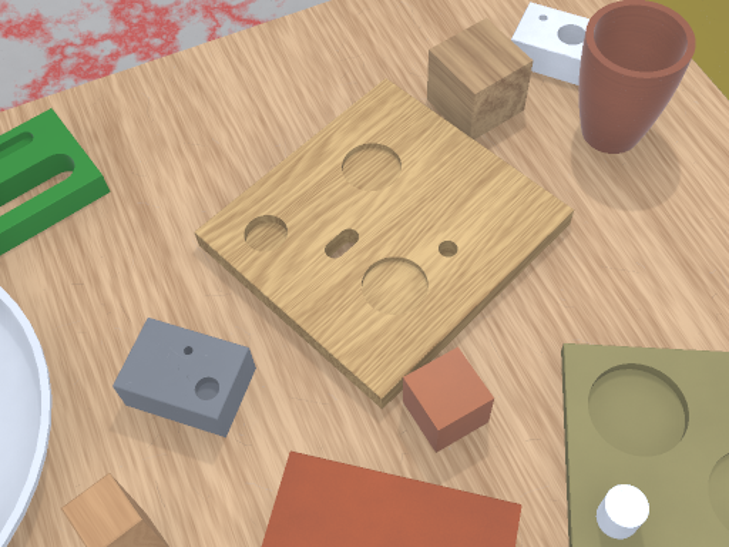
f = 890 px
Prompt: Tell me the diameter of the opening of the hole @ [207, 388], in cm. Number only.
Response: 1.4

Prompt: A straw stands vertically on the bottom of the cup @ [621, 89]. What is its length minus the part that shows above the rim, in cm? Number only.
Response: 8.2

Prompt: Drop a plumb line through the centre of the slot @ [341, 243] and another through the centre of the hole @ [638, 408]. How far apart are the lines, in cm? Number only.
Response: 19.6

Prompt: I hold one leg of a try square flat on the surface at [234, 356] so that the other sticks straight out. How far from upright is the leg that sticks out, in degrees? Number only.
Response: 1

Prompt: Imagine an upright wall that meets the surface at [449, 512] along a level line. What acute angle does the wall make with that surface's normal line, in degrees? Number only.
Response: 0

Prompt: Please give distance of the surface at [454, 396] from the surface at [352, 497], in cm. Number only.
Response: 8.3

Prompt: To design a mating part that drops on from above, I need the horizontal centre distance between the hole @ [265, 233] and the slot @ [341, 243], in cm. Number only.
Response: 4.8

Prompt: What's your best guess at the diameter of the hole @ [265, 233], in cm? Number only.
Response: 2.7

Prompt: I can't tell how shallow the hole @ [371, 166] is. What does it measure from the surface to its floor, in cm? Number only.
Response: 0.5

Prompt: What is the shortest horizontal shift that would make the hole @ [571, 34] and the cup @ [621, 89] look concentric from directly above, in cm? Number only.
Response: 7.0

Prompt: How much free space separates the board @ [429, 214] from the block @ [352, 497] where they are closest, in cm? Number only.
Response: 5.3

